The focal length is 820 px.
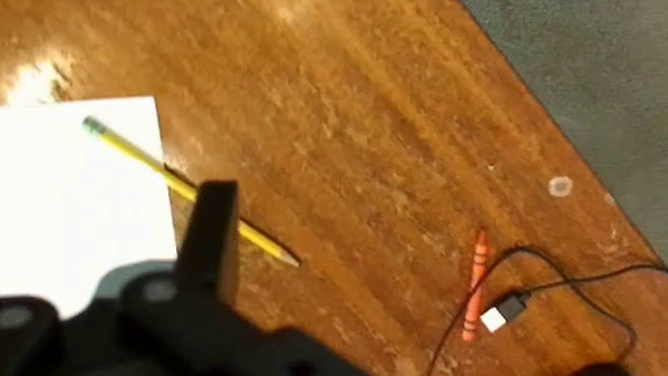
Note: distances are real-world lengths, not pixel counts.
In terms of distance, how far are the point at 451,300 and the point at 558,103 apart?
2.680 ft

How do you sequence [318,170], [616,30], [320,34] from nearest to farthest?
[320,34], [318,170], [616,30]

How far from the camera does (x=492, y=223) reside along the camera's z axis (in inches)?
21.75

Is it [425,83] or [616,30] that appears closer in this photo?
[425,83]

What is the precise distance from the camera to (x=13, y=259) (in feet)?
1.832

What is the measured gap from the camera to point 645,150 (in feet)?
4.418

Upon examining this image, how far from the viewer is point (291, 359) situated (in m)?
0.095

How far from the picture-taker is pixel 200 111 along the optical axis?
0.519m

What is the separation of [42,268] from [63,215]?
44 mm

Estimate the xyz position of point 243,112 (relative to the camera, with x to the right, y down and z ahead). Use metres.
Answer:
(-0.058, -0.049, 0.520)

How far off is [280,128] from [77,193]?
0.471 ft

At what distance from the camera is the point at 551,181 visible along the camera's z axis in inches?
21.29

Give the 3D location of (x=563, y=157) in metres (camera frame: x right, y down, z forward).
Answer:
(0.148, -0.020, 0.535)

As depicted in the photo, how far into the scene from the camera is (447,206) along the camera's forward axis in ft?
1.797

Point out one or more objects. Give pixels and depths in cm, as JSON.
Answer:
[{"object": "plug", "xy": [504, 312], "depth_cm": 57.1}, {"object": "paper", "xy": [3, 214], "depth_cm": 54.5}, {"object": "crayon", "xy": [477, 276], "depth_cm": 56.7}, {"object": "pencil", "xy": [142, 157], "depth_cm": 52.9}]

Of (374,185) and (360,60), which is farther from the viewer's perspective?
(374,185)

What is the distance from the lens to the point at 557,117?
4.342ft

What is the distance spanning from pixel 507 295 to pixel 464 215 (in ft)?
0.220
